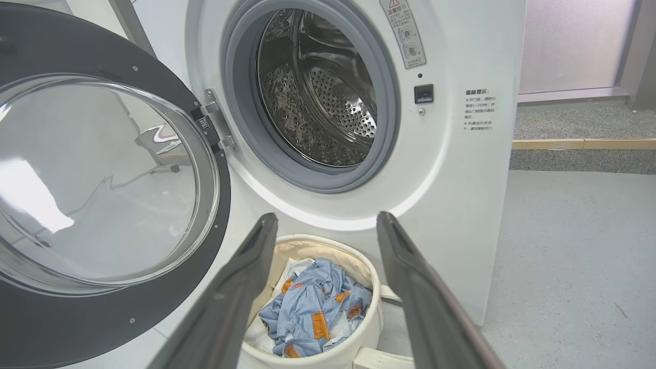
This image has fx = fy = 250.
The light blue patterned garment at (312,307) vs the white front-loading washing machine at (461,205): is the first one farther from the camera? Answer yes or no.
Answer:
yes
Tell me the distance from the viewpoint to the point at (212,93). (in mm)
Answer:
Depth: 493 mm.
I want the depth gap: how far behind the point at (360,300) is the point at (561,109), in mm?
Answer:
Estimated 519 mm.
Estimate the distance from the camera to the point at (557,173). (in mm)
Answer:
Roughly 823 mm from the viewpoint.
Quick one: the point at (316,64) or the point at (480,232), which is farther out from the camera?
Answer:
The point at (316,64) is more distant.
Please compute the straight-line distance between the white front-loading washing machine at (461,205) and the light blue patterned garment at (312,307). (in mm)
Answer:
I get 284 mm.
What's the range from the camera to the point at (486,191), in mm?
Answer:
About 321 mm from the camera.
